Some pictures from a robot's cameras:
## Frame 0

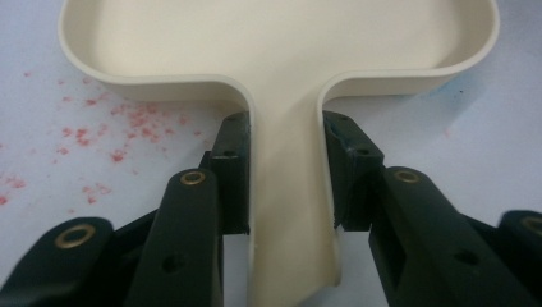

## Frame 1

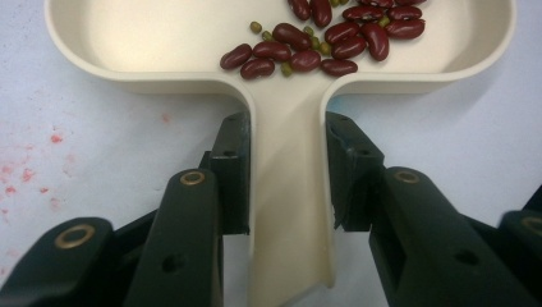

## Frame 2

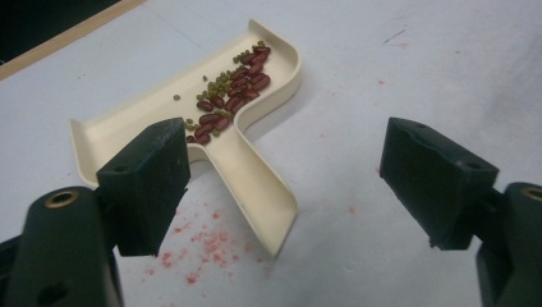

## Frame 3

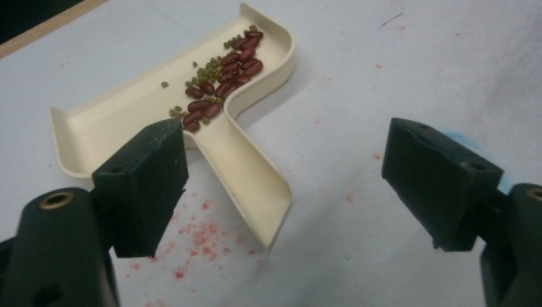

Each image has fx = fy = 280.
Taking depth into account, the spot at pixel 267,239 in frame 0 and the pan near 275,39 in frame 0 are 86 mm apart.
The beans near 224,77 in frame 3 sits 205 mm from the camera.
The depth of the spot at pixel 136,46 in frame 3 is 263 mm.
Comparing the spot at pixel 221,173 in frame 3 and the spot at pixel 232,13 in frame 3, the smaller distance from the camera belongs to the spot at pixel 221,173 in frame 3.
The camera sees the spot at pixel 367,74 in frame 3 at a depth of 187 mm.
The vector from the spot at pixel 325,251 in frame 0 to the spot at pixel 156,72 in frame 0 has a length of 98 mm.
